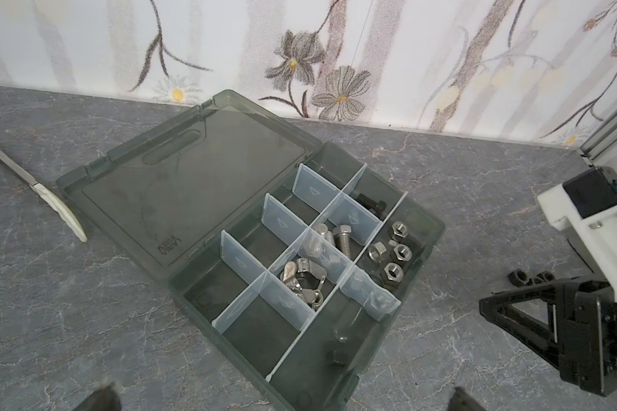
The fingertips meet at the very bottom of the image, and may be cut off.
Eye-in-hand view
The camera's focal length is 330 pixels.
(1) The gripper tips — how far from the lid (inches)? Format: JSON
Solution: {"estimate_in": 15.2}
